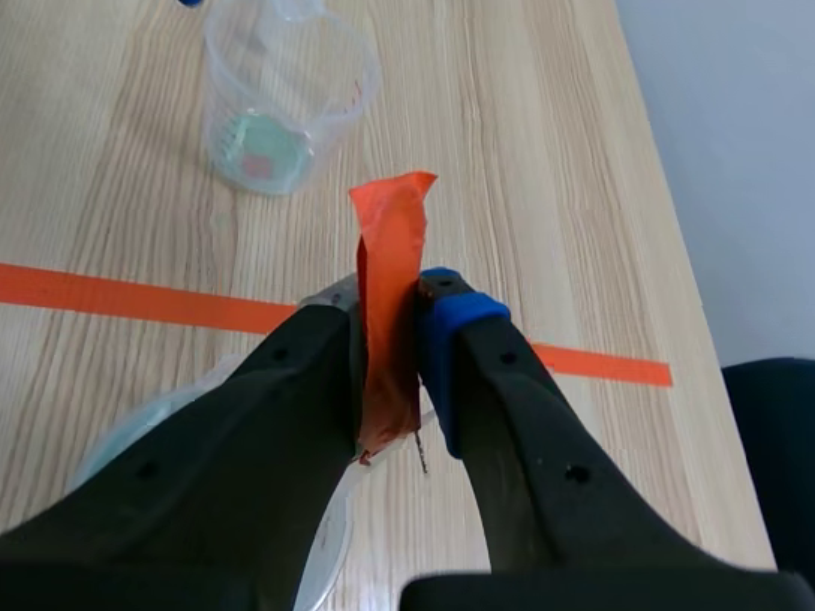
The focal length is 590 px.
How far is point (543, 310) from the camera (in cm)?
43.4
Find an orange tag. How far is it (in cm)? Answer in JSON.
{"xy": [390, 210], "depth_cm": 11.0}
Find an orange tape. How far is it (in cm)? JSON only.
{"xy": [3, 282], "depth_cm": 27.4}
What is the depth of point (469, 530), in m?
0.331
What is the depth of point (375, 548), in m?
0.302
